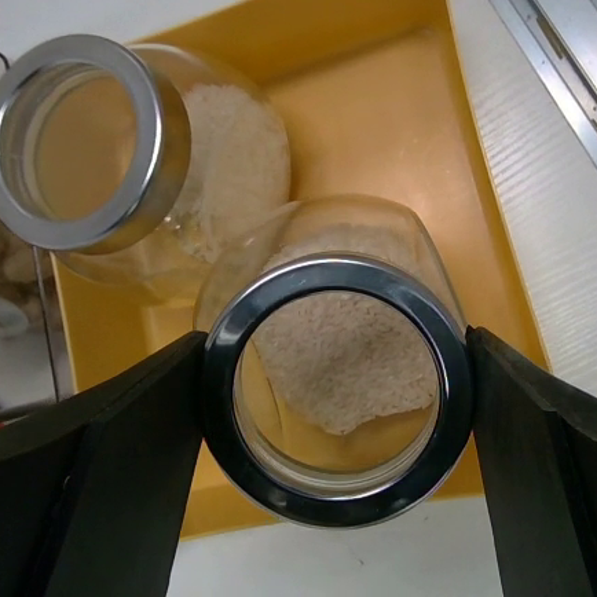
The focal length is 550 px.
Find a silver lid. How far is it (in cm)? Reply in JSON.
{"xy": [146, 194], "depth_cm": 16.1}
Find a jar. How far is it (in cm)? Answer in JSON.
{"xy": [128, 157], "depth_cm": 17.3}
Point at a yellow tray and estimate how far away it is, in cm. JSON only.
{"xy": [348, 47], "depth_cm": 25.6}
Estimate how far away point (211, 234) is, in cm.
19.4
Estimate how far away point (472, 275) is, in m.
0.241
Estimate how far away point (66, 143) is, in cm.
17.6
